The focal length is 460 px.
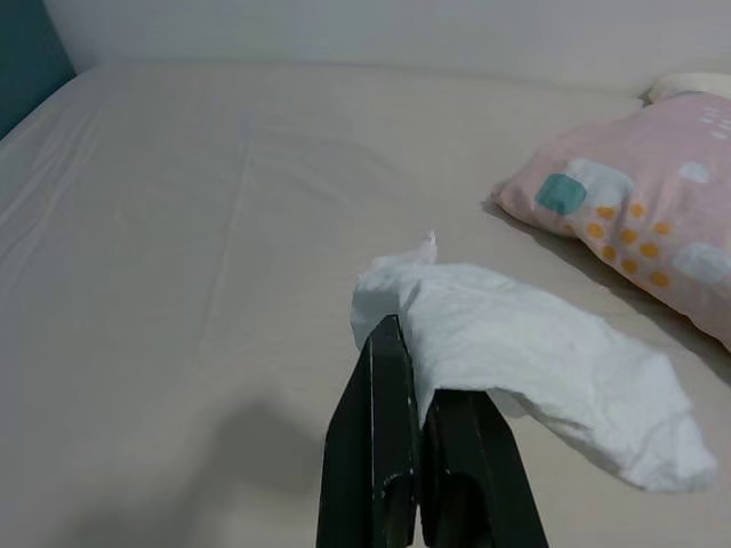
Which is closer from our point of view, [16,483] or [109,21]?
[16,483]

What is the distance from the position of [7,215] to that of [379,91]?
59.3 centimetres

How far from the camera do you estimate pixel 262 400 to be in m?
0.42

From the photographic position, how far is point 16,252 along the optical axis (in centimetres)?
55.8

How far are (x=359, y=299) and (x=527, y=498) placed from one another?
70 mm

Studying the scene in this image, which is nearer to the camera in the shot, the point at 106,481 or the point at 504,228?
the point at 106,481

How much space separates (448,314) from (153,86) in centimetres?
90.6

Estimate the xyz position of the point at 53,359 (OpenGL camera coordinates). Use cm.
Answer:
(-31.3, -8.8, -45.6)

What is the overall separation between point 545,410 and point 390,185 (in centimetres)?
56.1

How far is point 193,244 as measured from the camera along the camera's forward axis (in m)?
0.56

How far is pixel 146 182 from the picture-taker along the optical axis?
2.108 feet

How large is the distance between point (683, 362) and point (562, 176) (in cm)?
22.0

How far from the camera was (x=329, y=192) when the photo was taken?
613 mm

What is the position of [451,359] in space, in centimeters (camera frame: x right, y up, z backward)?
(1.4, -1.5, -7.7)

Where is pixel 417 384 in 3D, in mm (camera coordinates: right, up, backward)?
(8, -19, -76)

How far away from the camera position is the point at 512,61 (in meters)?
0.88

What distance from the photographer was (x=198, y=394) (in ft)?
1.40

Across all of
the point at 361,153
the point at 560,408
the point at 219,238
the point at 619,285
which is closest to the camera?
the point at 560,408

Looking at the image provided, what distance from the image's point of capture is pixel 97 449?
0.40 m

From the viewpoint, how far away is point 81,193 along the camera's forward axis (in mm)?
629

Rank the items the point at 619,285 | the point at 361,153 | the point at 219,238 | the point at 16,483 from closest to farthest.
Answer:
1. the point at 16,483
2. the point at 619,285
3. the point at 219,238
4. the point at 361,153

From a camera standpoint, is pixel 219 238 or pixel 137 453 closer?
pixel 137 453
